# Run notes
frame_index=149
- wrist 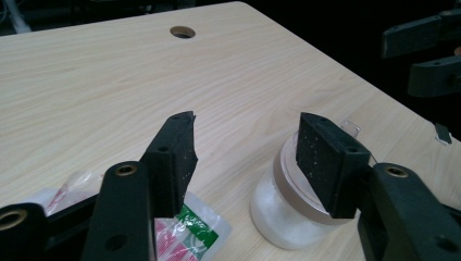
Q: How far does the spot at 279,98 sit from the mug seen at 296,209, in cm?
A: 24.1
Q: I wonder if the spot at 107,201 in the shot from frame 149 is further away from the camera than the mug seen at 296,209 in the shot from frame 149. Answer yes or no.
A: No.
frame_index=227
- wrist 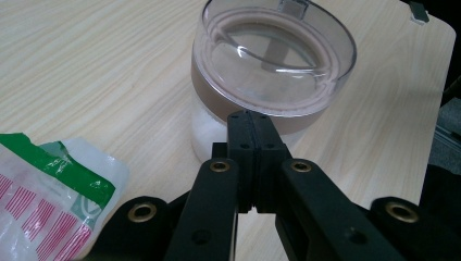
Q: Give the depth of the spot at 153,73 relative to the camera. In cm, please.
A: 22.6
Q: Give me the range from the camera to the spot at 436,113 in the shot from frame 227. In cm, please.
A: 25.7
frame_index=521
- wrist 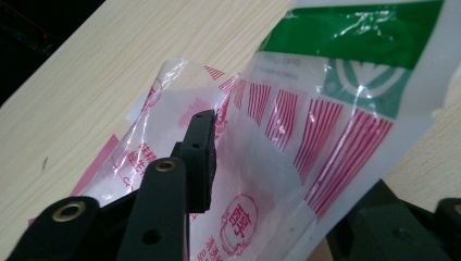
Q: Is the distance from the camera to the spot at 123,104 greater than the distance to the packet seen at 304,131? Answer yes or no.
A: Yes.
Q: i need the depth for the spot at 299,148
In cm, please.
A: 6.5
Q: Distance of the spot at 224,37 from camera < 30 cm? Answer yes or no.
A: Yes.
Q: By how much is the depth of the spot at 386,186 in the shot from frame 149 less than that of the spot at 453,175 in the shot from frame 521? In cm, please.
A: 3.2
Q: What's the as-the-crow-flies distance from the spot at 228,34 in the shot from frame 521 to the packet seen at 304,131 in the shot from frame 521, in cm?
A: 15.1
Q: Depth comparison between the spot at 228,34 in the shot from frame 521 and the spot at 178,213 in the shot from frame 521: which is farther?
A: spot at 228,34 in the shot from frame 521
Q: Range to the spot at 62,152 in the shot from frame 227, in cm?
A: 12.7
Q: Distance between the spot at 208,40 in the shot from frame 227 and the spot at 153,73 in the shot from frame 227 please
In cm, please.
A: 12.2
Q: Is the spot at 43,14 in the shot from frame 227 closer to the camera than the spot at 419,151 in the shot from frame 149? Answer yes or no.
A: Yes.
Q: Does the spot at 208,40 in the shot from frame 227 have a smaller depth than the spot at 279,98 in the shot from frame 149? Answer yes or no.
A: Yes.
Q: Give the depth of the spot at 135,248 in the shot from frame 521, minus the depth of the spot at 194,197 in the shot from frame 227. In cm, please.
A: -2.0
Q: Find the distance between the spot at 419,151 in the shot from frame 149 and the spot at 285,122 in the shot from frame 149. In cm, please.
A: 22.9
